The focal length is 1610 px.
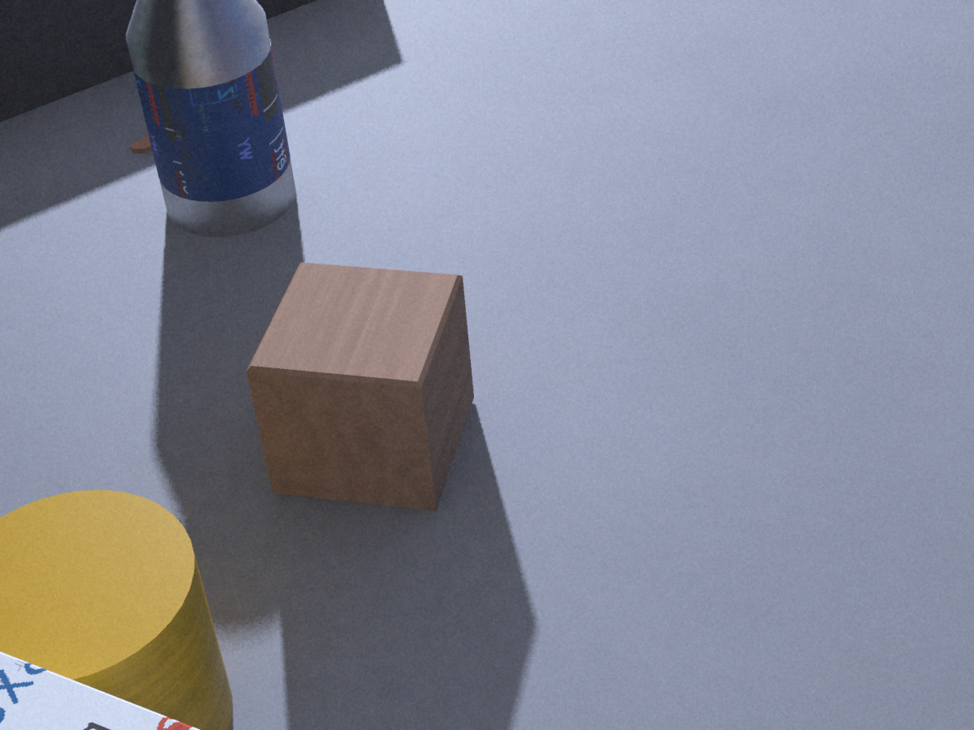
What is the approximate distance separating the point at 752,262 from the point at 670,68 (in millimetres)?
128

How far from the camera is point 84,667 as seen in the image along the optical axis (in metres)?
0.351

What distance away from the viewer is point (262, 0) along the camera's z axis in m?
0.672

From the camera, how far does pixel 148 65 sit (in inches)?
20.54

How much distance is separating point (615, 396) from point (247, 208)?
0.505ft

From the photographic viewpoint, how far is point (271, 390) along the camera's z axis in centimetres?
43.4

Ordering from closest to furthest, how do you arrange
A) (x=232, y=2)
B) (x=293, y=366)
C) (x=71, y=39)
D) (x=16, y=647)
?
(x=16, y=647), (x=293, y=366), (x=232, y=2), (x=71, y=39)

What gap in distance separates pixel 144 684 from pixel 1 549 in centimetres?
5.1

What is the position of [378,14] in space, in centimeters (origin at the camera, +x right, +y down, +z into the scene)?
(-4.5, -14.7, 67.6)

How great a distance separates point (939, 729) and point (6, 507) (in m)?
0.264

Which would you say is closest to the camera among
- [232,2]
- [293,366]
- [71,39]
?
[293,366]

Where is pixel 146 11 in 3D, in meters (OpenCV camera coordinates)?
(-0.109, -0.113, 0.517)

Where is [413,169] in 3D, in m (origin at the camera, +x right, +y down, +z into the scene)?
(-0.027, -0.071, 0.586)

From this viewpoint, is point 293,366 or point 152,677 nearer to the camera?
point 152,677

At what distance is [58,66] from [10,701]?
1.188 ft

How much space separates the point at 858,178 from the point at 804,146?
0.027 metres

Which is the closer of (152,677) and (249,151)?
(152,677)

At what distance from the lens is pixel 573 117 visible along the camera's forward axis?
23.82 inches

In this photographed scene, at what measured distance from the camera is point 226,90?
52.6 cm

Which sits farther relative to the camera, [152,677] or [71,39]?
[71,39]

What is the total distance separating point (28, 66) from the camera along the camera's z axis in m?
0.624

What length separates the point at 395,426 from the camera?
43.3 cm

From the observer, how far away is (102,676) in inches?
13.82
